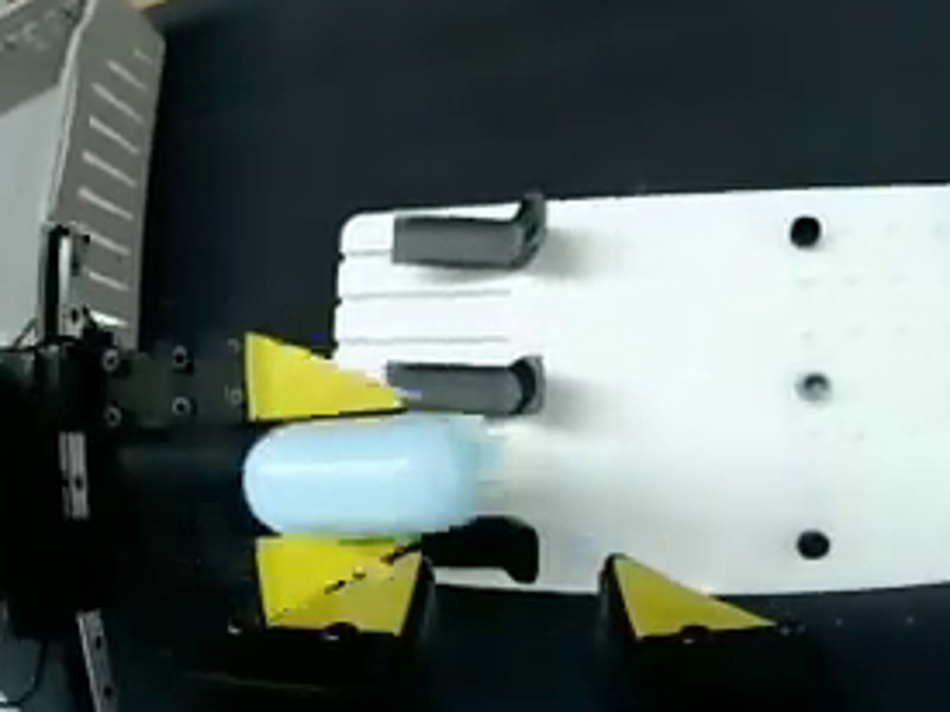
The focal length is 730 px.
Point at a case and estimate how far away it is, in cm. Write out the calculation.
Location: (374, 475)
Endpoints: (367, 419), (367, 537)
Span in the image = 537 − 419 = 118 px
Real span ≈ 2.2 cm
Distance from the camera = focal length × real span ÷ span in the image = 730 × 2.2 ÷ 118 = 13.6 cm
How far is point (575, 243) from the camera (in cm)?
30.0
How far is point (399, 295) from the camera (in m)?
0.316
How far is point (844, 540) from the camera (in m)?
0.246
